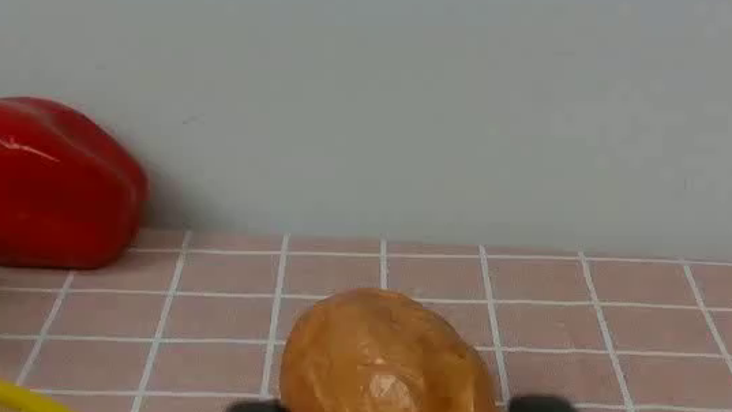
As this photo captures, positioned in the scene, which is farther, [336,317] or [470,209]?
[470,209]

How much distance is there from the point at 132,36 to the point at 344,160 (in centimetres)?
11.7

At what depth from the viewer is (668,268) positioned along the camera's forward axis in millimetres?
589

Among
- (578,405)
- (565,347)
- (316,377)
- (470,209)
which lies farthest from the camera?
(470,209)

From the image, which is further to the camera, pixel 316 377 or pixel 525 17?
pixel 525 17

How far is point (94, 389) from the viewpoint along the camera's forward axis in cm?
48.7

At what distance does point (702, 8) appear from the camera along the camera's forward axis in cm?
56.2

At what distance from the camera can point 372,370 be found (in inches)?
16.11

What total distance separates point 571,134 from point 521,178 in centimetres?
3.3

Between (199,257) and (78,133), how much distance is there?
3.20 inches

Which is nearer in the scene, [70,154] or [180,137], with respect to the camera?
[70,154]

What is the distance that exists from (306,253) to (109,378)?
132 mm

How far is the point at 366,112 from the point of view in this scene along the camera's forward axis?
0.593 meters

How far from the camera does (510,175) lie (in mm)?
603

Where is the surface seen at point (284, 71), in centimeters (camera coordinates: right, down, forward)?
(-3.9, -6.4, 58.7)

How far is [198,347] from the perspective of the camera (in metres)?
0.516

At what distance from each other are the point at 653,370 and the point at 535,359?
0.048 m

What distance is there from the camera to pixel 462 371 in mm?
412

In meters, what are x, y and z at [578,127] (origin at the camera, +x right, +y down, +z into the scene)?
(0.102, -0.038, 0.590)

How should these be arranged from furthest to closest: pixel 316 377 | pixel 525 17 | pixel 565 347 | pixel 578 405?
pixel 525 17
pixel 565 347
pixel 578 405
pixel 316 377

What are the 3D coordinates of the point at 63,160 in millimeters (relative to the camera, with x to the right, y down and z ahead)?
(-135, -20, 549)

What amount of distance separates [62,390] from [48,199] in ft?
0.336

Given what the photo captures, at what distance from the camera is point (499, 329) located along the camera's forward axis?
53.6cm
